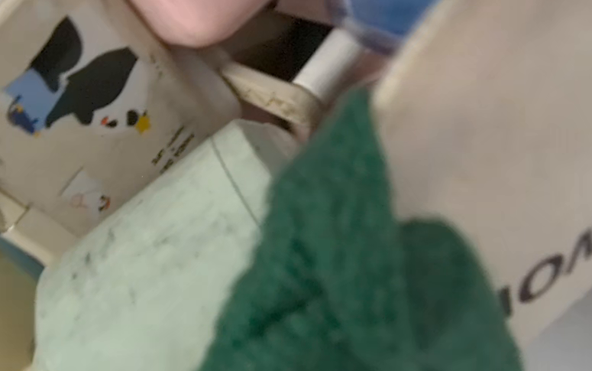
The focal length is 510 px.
<question>What's nearer the camera in this picture, the spot at pixel (221, 9) or the spot at pixel (224, 86)?</question>
<answer>the spot at pixel (221, 9)</answer>
<question>Work out how far the spot at pixel (18, 132) is from the camera's viewpoint. Give it in centimetres.</question>
<answer>approximately 13.9 cm</answer>
<question>I want to know how far the spot at pixel (66, 223) is from the camera. Give it in centimetres.</question>
<answer>approximately 15.6 cm</answer>
<question>The spot at pixel (51, 130) from the spot at pixel (165, 98), distance in centimetres?</question>
<answer>approximately 3.5 cm</answer>
<question>How far is the spot at pixel (221, 9) located from the spot at pixel (58, 102) in centimetres?</question>
<answer>approximately 5.4 cm</answer>
<question>How far is the spot at pixel (51, 130) from me, looking through this camera in centimetres?</question>
<answer>approximately 14.4 cm</answer>
